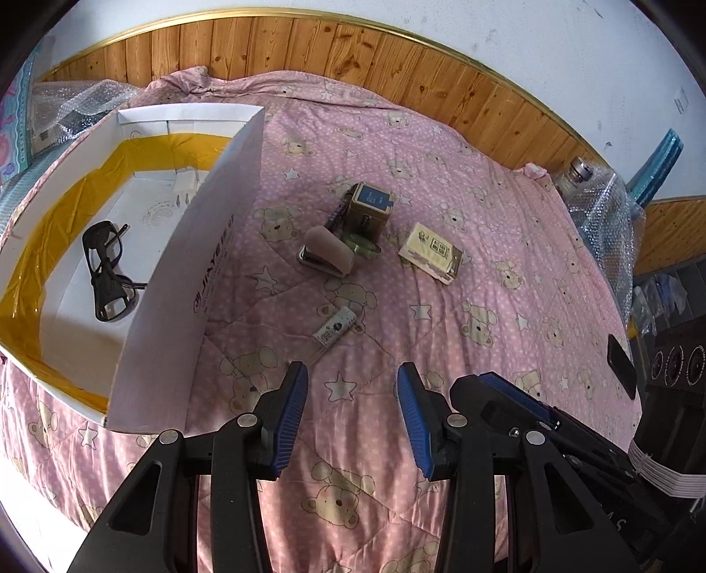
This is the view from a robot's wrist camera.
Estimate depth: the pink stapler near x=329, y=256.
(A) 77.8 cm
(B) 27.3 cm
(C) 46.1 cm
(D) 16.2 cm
B
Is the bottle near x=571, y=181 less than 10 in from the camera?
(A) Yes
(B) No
B
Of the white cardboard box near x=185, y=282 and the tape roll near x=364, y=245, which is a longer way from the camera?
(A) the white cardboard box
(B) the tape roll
B
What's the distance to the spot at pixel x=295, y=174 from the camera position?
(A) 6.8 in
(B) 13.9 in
B
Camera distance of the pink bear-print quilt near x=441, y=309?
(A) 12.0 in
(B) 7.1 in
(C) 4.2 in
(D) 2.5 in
A
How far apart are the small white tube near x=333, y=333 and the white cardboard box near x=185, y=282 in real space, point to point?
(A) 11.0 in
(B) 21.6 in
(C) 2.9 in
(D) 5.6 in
D
